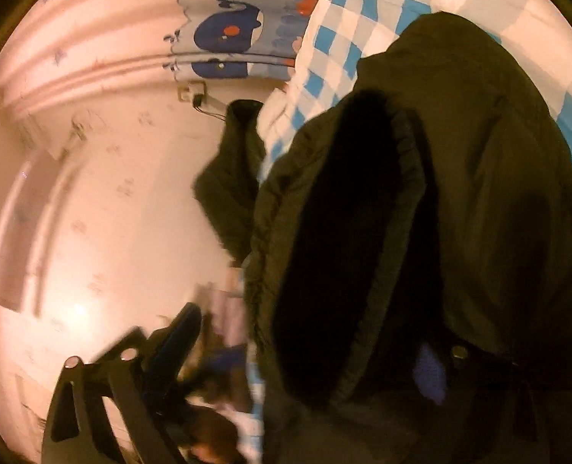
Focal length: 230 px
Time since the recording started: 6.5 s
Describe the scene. Dark, crumpled fabric fills much of the view, lying over a blue-and-white checked surface with a cartoon-like print near the top. A pale, blurry area takes up the left side. Dark gripper parts with round metal fasteners show along the bottom.
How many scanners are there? None in view
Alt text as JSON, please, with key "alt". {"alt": "Tilted close-up of dark crumpled fabric on a blue-and-white checked surface, with dark gripper parts along the bottom edge"}
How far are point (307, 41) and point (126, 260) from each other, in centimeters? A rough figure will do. My estimate is 107cm.
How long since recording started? 6.5 s
